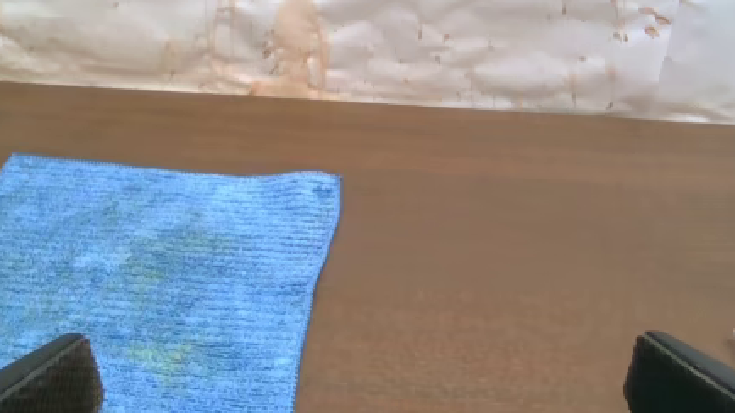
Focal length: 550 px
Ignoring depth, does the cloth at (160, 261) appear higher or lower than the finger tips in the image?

The cloth at (160, 261) is higher in the image.

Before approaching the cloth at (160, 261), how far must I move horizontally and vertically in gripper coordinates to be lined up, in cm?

It's 14.4 centimeters to the left and 15.2 centimeters down.

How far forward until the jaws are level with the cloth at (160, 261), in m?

Around 0.225 meters to go.

